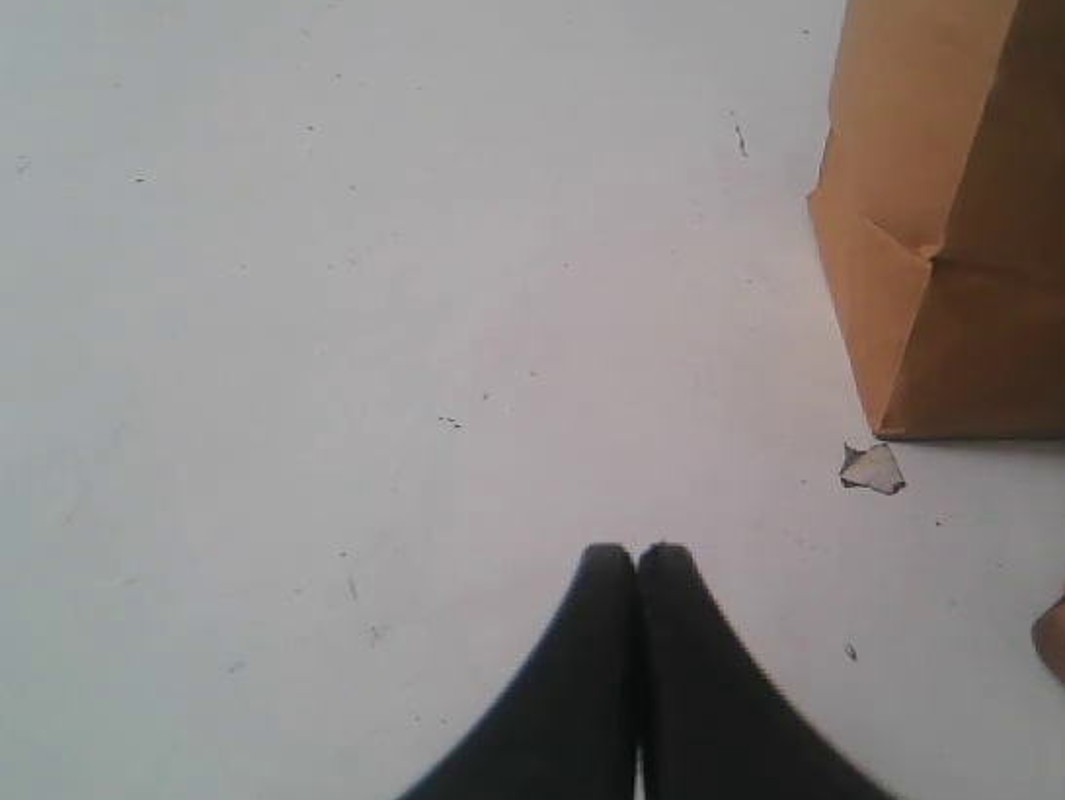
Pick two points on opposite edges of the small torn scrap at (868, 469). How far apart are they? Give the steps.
Physical span ≈ 1.8 cm
Edges: (841, 469), (898, 469)
Apparent span = 898 - 841 = 57 px
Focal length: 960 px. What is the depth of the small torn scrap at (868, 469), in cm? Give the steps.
Depth = focal length · physical span / apparent span = 960 · 1.8 / 57 = 30.3 cm
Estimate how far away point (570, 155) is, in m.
0.458
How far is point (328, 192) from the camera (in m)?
0.430
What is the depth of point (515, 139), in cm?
46.8
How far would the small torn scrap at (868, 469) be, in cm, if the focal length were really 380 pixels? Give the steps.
Depth = focal length · physical span / apparent span = 380 · 1.8 / 57 = 12.0 cm
